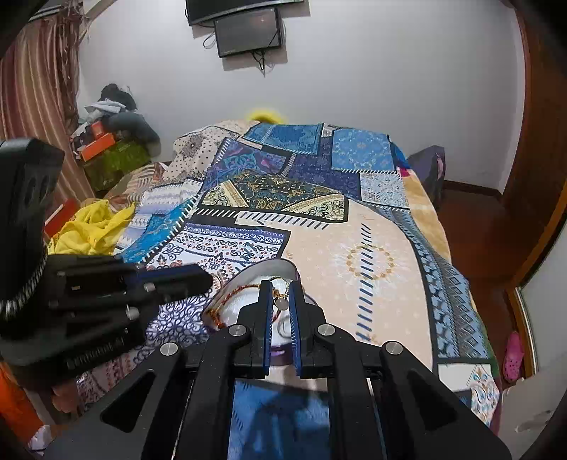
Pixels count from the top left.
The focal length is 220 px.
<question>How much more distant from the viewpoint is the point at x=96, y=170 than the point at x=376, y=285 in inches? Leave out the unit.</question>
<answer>39.4</answer>
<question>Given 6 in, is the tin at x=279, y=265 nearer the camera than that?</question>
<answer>Nope</answer>
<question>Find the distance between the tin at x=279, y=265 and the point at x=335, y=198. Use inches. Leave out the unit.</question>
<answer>7.1</answer>
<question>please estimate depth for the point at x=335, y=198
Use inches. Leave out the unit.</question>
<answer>13.5</answer>
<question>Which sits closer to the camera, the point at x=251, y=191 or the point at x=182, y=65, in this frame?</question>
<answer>point at x=251, y=191</answer>
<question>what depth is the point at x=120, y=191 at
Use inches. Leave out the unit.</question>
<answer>38.0</answer>
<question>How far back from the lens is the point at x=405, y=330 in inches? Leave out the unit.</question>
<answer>5.9</answer>
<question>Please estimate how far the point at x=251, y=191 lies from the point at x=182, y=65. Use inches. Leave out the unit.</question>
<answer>56.9</answer>
